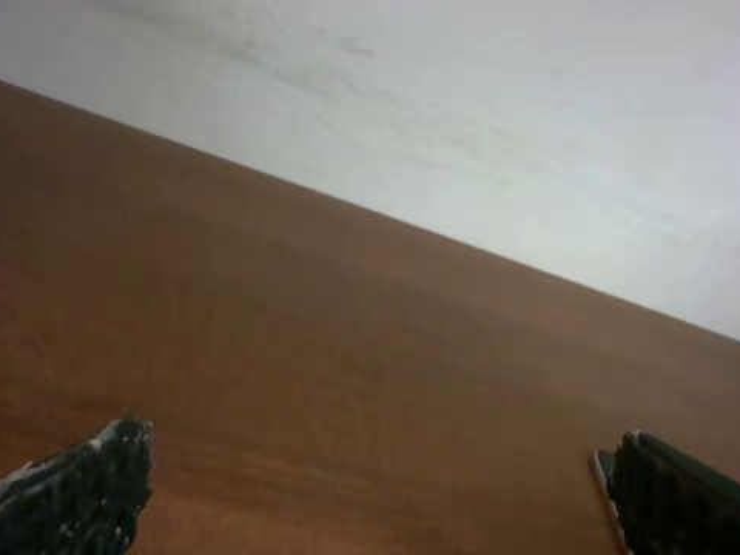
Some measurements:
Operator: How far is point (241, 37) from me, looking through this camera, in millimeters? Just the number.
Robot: 536
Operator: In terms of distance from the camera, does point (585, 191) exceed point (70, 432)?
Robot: Yes.
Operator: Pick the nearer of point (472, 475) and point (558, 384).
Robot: point (472, 475)
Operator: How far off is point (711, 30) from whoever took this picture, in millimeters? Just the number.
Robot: 500
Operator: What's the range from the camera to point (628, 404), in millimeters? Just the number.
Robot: 455
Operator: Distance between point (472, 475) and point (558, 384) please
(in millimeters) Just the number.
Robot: 164
